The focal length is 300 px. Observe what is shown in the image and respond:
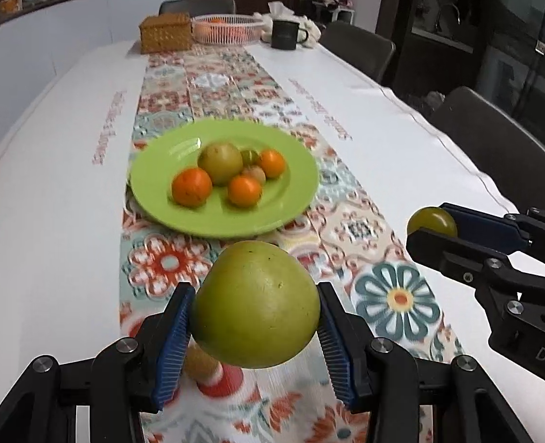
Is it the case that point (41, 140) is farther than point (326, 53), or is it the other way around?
point (326, 53)

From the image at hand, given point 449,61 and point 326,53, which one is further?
point 449,61

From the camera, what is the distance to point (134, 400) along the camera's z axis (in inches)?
2.36

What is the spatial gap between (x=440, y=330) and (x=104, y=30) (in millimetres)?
2088

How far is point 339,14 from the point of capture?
5.747 feet

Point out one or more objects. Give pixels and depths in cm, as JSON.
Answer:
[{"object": "large smooth yellow-green round fruit", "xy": [255, 304], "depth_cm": 9.2}]

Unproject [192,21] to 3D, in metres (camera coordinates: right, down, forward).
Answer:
(-0.256, -0.666, 0.805)

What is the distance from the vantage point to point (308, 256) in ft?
0.938

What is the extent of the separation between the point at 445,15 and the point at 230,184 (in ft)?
10.279

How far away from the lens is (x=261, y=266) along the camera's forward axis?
0.326ft

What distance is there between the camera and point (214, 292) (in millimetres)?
95

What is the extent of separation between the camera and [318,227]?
0.314 meters

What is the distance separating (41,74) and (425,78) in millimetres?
2693

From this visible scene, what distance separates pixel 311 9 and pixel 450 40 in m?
1.204

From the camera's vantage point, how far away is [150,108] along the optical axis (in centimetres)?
47.4

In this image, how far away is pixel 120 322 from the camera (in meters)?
0.215

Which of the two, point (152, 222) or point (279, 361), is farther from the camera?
point (152, 222)

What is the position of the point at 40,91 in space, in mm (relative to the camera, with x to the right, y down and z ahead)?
(-1304, -732, 1185)
